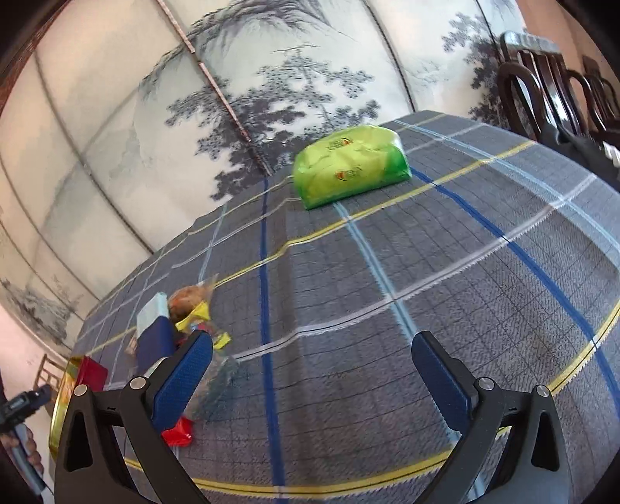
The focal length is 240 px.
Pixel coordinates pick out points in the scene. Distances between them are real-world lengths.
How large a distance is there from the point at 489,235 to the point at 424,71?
0.710 meters

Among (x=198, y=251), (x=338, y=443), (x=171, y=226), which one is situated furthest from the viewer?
(x=171, y=226)

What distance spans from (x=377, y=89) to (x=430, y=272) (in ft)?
2.097

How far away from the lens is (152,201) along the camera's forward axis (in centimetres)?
60.1

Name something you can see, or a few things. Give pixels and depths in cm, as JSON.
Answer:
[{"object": "green plastic bag", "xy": [349, 167], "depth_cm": 25.0}]

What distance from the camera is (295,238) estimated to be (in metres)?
0.255

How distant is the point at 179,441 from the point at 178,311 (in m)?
0.157

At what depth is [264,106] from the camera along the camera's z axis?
0.506m

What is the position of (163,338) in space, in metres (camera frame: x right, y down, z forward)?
(-0.149, 0.077, 0.199)

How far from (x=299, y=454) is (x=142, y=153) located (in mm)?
751

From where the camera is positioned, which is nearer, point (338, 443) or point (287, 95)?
point (338, 443)

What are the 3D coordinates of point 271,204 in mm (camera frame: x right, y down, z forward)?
(-62, -91, 363)

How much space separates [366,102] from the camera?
55.5cm

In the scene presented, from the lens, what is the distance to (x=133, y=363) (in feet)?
0.800

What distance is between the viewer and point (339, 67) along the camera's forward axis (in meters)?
0.479

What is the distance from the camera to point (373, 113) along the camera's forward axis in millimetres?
577

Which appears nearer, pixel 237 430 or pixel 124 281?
pixel 237 430

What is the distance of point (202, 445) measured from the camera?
5.12 inches
